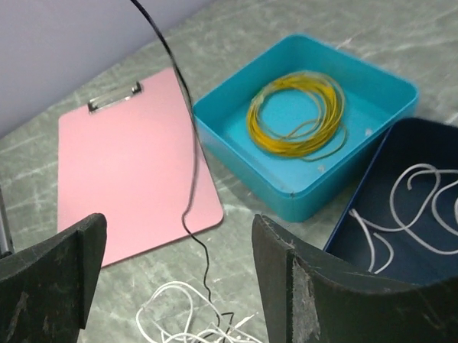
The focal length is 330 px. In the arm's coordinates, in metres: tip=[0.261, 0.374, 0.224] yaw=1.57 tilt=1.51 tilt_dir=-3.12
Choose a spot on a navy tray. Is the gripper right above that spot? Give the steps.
Navy tray: at (443, 145)
Going straight down, the gripper lands at: (247, 328)
Gap right in the image ≈ 0.209 m
Gap up in the image ≈ 0.144 m
Image right, in the arm's axes = (cos(yaw), sin(yaw)) = (cos(1.57), sin(1.57)) = (0.001, 1.000)
Image up, in the arm's axes = (-sin(yaw), cos(yaw)) = (-1.000, 0.001)
Move = gap right · image right + gap up · image up = 0.209 · (0.001, 1.000) + 0.144 · (-1.000, 0.001) = (-0.144, 0.209) m
New position = tip + move = (0.261, 0.374) + (-0.144, 0.209) = (0.117, 0.583) m
Distance to move = √((-0.144)² + 0.209²) = 0.254 m
Lined up (within 0.02 m)? 0.254 ≥ 0.02, so no
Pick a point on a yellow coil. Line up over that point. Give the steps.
Yellow coil: at (296, 144)
Going straight down, the gripper lands at: (247, 328)
Gap right in the image ≈ 0.079 m
Gap up in the image ≈ 0.194 m
Image right, in the arm's axes = (cos(yaw), sin(yaw)) = (cos(1.57), sin(1.57)) = (0.001, 1.000)
Image up, in the arm's axes = (-sin(yaw), cos(yaw)) = (-1.000, 0.001)
Move = gap right · image right + gap up · image up = 0.079 · (0.001, 1.000) + 0.194 · (-1.000, 0.001) = (-0.194, 0.079) m
New position = tip + move = (0.261, 0.374) + (-0.194, 0.079) = (0.067, 0.453) m
Distance to move = √((-0.194)² + 0.079²) = 0.209 m
Already lined up (within 0.02 m)? 0.209 ≥ 0.02, so no
